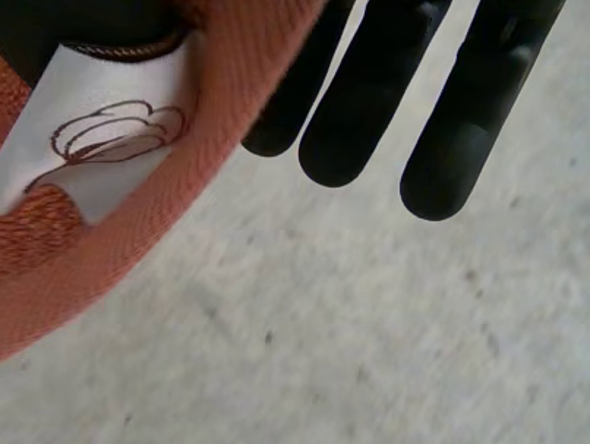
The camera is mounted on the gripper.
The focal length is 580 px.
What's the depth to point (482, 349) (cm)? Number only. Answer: 67.8
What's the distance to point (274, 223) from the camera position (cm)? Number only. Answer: 61.2
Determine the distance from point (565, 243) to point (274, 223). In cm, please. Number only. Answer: 41.0
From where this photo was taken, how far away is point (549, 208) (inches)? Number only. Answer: 30.6
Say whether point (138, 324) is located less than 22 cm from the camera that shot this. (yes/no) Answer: no
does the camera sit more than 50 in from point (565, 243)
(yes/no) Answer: no
